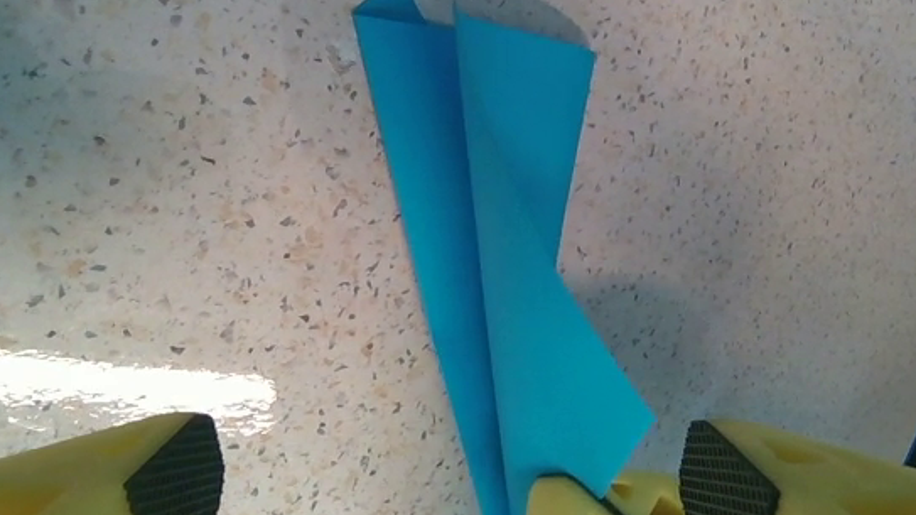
tool tip to the teal paper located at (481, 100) (m) = 0.100
